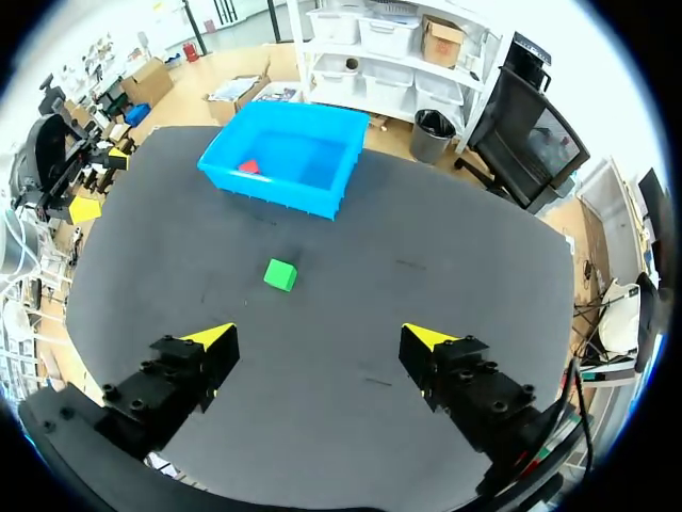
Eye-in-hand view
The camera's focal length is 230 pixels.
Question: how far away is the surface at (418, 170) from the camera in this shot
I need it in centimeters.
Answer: I'd say 34.2 centimeters.

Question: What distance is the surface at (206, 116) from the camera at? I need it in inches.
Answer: Depth: 60.3 inches.

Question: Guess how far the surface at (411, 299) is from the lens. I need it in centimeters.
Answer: 27.3 centimeters, roughly.

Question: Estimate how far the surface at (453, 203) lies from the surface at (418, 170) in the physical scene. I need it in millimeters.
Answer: 81 millimeters or so.

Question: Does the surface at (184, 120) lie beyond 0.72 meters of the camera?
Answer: Yes.

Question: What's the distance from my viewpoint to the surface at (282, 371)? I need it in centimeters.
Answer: I'd estimate 25.1 centimeters.

